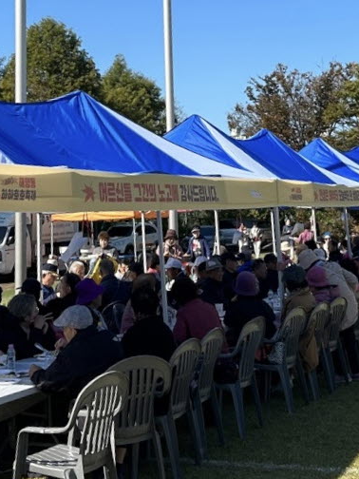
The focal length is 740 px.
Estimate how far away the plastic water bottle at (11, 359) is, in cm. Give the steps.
Edge pixels: (11, 344), (13, 371)
Actual size ~ 21.1 cm
Size in the image = sqrt((13 - 11)**2 + (371 - 344)**2) = 27 px
Depth = focal length * actual size / size in the image = 740 * 21.1 / 27 = 578.3 cm
